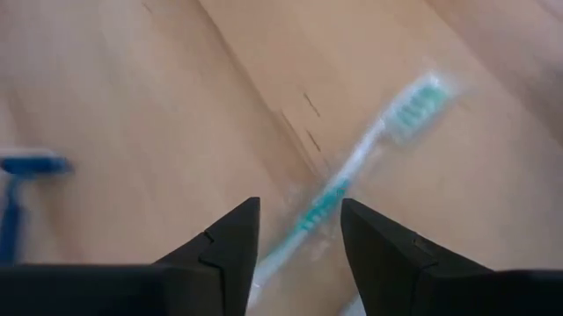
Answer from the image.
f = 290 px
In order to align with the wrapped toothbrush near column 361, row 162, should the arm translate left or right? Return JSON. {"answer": "right"}
